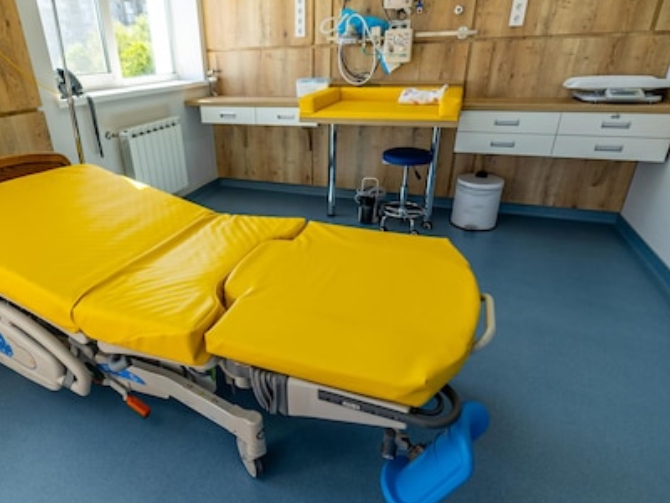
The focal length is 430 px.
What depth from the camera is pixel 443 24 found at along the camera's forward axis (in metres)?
3.24

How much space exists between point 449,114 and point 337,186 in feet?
4.63

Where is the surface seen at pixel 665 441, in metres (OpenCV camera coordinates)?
(1.12, 0.66, 1.68)

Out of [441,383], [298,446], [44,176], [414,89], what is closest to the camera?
[441,383]

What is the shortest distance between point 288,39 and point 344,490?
3366 mm

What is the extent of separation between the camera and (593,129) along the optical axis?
2.92m

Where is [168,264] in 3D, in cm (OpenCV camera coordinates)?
(-57, 4, 137)

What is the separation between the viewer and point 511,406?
5.83ft

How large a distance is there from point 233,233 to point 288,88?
254 cm

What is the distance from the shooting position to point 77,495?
126 centimetres

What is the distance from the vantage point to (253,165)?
4.09 meters

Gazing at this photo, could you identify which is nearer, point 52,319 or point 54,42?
point 52,319

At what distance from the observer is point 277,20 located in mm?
3503

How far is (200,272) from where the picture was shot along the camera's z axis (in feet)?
4.32

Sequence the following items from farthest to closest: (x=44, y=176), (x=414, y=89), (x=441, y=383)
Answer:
(x=414, y=89), (x=44, y=176), (x=441, y=383)

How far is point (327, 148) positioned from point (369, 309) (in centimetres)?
290

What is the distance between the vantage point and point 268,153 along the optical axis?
4001 millimetres

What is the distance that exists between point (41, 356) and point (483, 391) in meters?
1.70

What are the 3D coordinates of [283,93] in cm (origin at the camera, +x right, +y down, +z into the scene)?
(-48, -141, 374)

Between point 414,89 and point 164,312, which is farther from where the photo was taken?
point 414,89

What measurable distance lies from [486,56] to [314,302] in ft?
9.30

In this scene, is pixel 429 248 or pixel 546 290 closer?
pixel 429 248

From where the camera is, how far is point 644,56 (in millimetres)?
3076
